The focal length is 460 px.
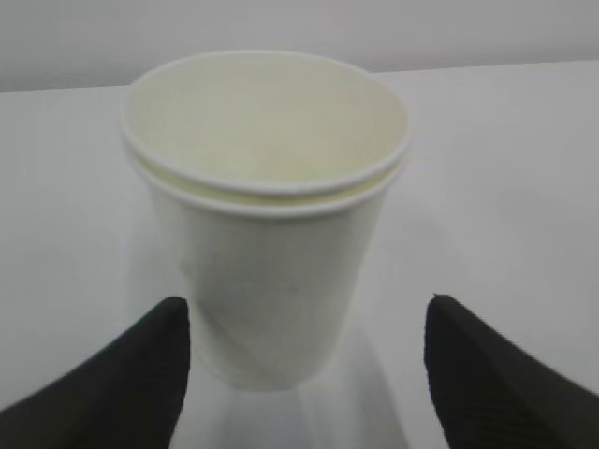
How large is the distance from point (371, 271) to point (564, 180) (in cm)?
13.5

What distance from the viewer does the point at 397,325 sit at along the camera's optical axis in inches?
6.61

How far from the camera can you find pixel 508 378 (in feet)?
0.262

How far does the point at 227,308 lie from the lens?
0.370 feet

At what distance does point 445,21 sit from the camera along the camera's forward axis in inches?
14.92

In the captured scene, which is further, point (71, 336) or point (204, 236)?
point (71, 336)

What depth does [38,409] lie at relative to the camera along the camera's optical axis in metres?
0.071

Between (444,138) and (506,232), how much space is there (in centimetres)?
8.7

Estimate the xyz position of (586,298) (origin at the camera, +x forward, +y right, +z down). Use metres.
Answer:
(0.183, 0.113, 0.035)

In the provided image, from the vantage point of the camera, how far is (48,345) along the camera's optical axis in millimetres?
156

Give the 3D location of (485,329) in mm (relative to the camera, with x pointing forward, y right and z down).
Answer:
(98, 39, 25)

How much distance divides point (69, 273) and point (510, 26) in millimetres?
389

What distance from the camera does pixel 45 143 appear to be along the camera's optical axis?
0.257 meters

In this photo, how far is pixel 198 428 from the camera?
0.136 metres

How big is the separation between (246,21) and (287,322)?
28.0 centimetres

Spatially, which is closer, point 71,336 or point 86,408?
point 86,408

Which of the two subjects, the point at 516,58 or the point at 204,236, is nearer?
the point at 204,236
